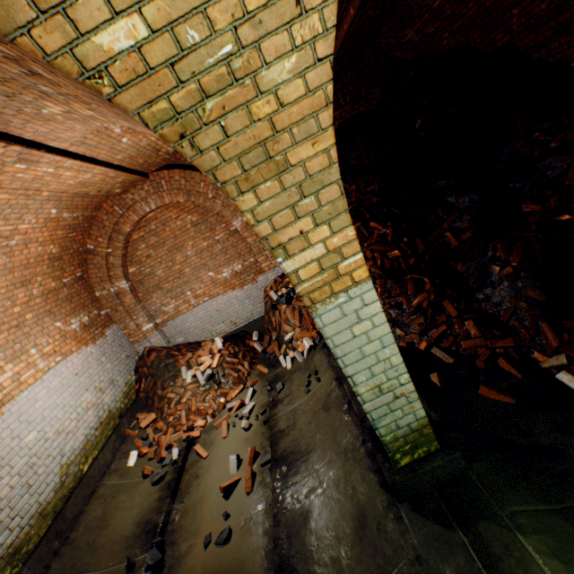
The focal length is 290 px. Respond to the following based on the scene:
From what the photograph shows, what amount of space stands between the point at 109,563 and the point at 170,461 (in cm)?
140

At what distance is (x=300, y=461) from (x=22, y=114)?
461 centimetres

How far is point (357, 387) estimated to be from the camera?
2.17 m

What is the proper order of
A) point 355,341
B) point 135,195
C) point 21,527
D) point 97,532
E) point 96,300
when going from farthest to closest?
1. point 96,300
2. point 135,195
3. point 97,532
4. point 21,527
5. point 355,341

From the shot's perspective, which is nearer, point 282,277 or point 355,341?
point 355,341

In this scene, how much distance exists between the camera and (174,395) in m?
6.12

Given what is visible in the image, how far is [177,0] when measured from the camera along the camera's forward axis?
111 centimetres

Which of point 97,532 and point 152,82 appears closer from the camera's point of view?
point 152,82

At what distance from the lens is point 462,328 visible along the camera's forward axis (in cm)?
380

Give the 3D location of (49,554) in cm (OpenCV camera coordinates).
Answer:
(-307, 346, 371)

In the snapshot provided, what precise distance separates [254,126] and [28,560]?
5573 millimetres

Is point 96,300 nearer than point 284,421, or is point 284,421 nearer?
point 284,421

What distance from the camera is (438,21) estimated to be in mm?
4883

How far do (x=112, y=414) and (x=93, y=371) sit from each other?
3.12ft

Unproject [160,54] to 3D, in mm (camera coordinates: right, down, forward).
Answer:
(-532, -976, 1204)

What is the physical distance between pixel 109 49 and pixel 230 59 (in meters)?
0.48

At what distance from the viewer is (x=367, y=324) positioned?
2.02m

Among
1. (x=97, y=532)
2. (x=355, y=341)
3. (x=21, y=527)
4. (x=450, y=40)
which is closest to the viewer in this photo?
(x=355, y=341)

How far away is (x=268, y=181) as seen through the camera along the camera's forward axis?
1.62 m

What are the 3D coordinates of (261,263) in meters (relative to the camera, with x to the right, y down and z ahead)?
(-0.64, -0.60, 7.19)

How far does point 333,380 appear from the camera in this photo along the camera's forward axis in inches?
166

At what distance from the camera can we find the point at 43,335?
16.8 ft

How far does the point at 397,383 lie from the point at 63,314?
20.9 feet
